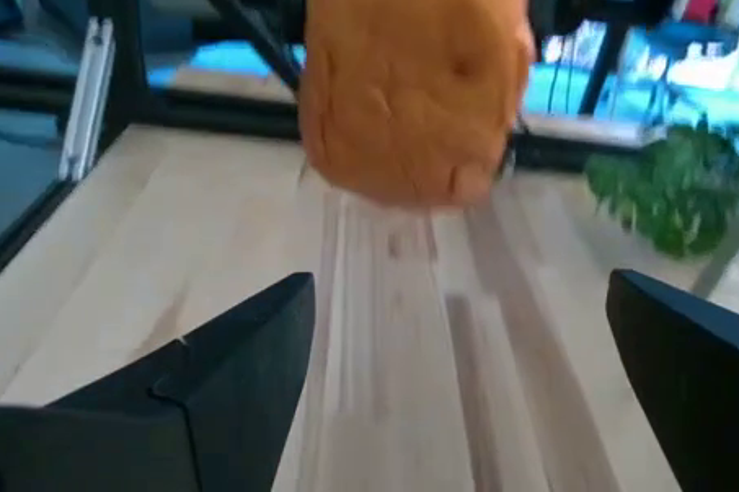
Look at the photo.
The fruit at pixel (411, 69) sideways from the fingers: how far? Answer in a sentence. It comes to 1.3 cm left.
